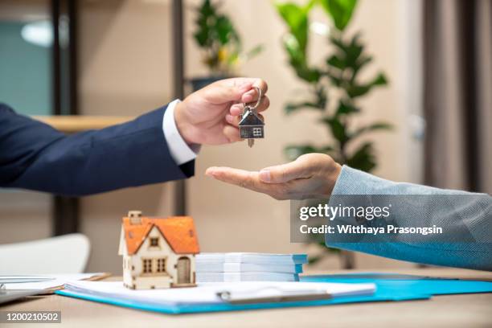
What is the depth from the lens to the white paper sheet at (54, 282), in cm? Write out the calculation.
Opposite edges: (0, 279), (106, 276)
Physical size across the line of sight ~ 12.6 cm
Size in the image = sqrt((106 - 0)**2 + (279 - 276)**2) = 106 px
Focal length ~ 1150 px
Depth = focal length * physical size / size in the image = 1150 * 12.6 / 106 = 136.7 cm
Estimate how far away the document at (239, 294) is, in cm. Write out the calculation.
Opposite edges: (65, 290), (375, 292)
Physical size across the line of sight ~ 31.6 cm
Size in the image = sqrt((375 - 65)**2 + (292 - 290)**2) = 310 px
Depth = focal length * physical size / size in the image = 1150 * 31.6 / 310 = 117.2 cm
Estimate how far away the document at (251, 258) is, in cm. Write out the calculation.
Opposite edges: (195, 257), (307, 258)
Physical size across the line of sight ~ 12.8 cm
Size in the image = sqrt((307 - 195)**2 + (258 - 257)**2) = 112 px
Depth = focal length * physical size / size in the image = 1150 * 12.8 / 112 = 131.4 cm
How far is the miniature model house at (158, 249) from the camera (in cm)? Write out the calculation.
Opposite edges: (119, 249), (199, 249)
Physical size across the line of sight ~ 8.5 cm
Size in the image = 199 - 119 = 80 px
Depth = focal length * physical size / size in the image = 1150 * 8.5 / 80 = 122.2 cm
